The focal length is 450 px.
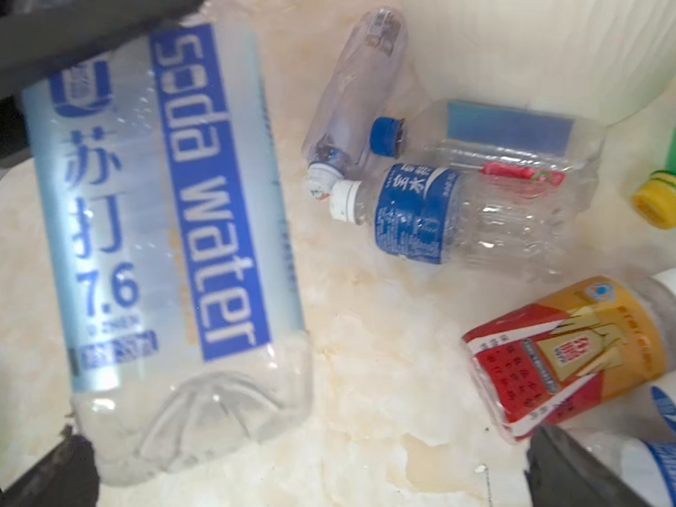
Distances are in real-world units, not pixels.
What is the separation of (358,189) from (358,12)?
0.246 metres

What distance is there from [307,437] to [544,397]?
157mm

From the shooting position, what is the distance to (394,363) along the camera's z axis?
32.9 cm

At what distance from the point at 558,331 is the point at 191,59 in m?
0.234

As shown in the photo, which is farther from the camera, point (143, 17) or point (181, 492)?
point (181, 492)

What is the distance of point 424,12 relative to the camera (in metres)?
0.306

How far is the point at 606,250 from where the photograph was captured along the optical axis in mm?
323

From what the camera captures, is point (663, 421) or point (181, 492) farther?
point (181, 492)

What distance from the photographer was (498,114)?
0.329m

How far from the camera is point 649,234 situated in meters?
0.319

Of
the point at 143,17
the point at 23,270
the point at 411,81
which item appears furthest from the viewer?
the point at 23,270

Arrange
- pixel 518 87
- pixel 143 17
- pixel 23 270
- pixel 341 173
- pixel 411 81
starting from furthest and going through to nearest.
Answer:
pixel 23 270, pixel 411 81, pixel 341 173, pixel 518 87, pixel 143 17

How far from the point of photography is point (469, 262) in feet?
1.013

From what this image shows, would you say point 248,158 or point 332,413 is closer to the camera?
point 248,158

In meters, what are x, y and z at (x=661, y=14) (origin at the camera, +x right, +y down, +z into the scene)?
(0.185, -0.129, 0.254)

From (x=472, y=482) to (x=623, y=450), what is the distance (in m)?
0.088

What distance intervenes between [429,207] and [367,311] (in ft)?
0.305

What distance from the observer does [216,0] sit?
10.4 cm

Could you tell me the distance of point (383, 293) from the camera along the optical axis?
0.348 metres

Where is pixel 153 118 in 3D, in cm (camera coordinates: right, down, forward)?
(-4.3, -3.0, 9.8)

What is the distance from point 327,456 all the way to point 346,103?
0.249 metres

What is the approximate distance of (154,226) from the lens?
98 millimetres

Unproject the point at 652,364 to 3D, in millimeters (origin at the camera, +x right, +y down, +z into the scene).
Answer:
(164, 52, 254)
